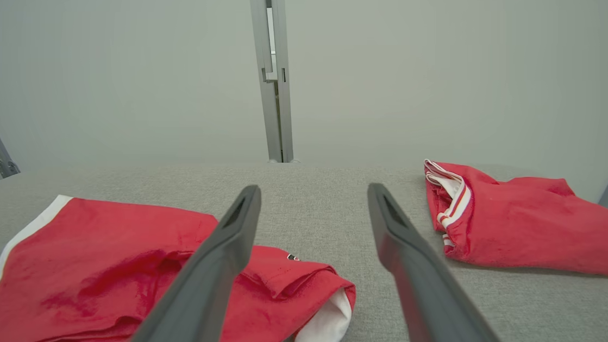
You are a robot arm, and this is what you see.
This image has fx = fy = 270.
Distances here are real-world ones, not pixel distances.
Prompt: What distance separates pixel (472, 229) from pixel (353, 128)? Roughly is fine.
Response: 52 centimetres

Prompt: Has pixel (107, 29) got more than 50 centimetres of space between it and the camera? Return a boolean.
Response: True

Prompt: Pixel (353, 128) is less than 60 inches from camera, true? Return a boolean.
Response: True

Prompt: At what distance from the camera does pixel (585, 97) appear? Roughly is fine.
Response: 65 centimetres

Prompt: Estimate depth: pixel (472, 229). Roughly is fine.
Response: 26 centimetres

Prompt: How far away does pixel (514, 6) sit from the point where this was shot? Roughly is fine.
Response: 58 centimetres

